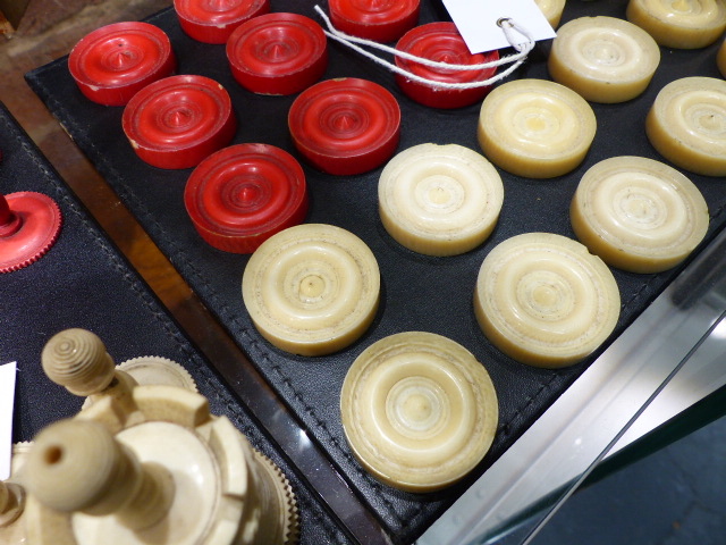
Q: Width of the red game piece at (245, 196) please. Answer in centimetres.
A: 3.0
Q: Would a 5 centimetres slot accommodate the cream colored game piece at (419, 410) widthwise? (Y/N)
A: Y
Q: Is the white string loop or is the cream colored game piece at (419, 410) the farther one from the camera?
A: white string loop
